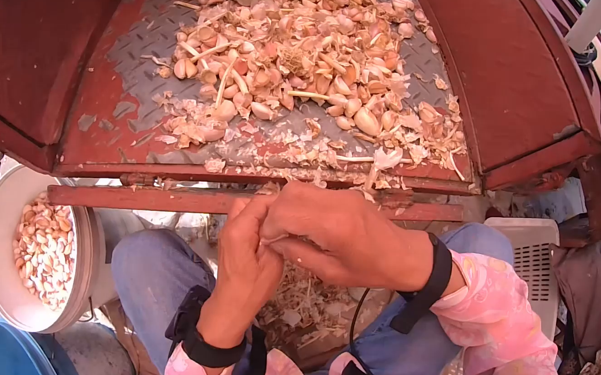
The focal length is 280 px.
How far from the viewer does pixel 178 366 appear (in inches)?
8.17

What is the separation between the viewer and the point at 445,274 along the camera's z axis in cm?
20.3

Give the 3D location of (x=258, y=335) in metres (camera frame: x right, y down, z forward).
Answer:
(-0.061, 0.231, 0.392)

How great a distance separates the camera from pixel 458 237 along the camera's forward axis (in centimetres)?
33.8

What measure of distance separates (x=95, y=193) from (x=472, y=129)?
54.2 cm

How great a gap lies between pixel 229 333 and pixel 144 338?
0.164 m

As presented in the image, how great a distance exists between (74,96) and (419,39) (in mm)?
594

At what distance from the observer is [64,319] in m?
0.292

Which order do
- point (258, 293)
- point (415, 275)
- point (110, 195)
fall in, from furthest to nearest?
1. point (110, 195)
2. point (258, 293)
3. point (415, 275)

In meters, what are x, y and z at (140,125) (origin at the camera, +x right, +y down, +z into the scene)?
(-0.199, -0.082, 0.308)

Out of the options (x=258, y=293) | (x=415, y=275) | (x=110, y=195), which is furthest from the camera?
(x=110, y=195)

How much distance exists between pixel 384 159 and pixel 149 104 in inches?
12.08

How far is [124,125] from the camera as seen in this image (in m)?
0.304

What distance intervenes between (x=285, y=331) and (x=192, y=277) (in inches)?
15.56

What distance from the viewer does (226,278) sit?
222 mm

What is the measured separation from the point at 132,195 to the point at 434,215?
15.83 inches

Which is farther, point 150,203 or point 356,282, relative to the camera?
point 150,203

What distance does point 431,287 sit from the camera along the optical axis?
0.661 ft

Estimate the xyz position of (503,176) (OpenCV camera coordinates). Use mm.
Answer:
(284, -19, 314)

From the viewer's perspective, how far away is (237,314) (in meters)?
0.214

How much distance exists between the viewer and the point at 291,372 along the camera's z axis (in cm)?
33.8

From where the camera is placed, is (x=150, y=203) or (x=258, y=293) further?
(x=150, y=203)
